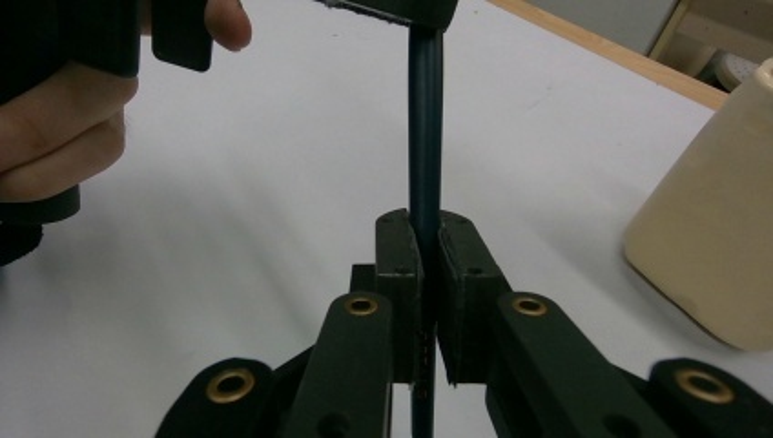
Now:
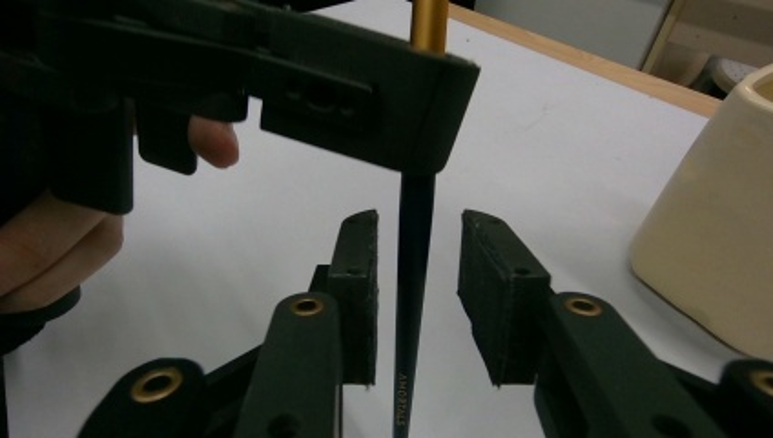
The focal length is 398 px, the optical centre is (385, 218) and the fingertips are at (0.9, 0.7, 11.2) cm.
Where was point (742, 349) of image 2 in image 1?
[725, 338]
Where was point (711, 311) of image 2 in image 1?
[699, 300]
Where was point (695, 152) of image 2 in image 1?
[701, 139]
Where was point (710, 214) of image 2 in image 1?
[710, 203]
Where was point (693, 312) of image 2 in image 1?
[681, 301]
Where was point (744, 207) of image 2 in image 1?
[746, 197]
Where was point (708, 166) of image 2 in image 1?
[713, 154]
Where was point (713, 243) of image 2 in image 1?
[710, 233]
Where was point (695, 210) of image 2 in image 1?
[695, 198]
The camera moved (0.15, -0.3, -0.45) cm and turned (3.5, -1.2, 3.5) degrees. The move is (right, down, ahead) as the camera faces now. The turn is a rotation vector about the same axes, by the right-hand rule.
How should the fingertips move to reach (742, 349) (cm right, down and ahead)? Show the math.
Same point in image 1: (725, 338)
Lens distortion: small
Corrected for the turn = (725, 338) rotated by (-3.5, 1.2, -3.5) degrees = (754, 345)
Shift in x = 754 - 742 = 12 px
Pixels from centre = 754 - 385 = 369 px
Depth = (focal length * move right - pixels from centre * move ahead) / shift = (398 * 0.15 - 369 * (-0.45)) / 12 = (59.7 - (-166.05)) / 12 = 225.75 / 12 = 18.8 cm
Right of the camera ~ 17.0 cm
Down from the camera ~ 6.3 cm
From the fingertips = (right, down, depth) - fingertips = (17.0, 6.3, 18.8) - (0.9, 0.7, 11.2) = (16.1, 5.6, 7.6) cm
Between the fingers? no
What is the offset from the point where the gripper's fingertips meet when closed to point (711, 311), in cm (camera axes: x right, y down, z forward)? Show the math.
Same point in image 1: (699, 300)
Lens distortion: small
Corrected for the turn = (699, 300) rotated by (-3.5, 1.2, -3.5) degrees = (722, 307)
Shift in x = 722 - 711 = 11 px
Pixels from centre = 722 - 385 = 337 px
Depth = (focal length * move right - pixels from centre * move ahead) / shift = (398 * 0.15 - 337 * (-0.45)) / 11 = (59.7 - (-151.65)) / 11 = 211.35 / 11 = 19.2 cm
Right of the camera ~ 15.9 cm
Down from the camera ~ 4.6 cm
From the fingertips = (right, down, depth) - fingertips = (15.9, 4.6, 19.2) - (0.9, 0.7, 11.2) = (15.0, 3.9, 8.0) cm
Between the fingers? no
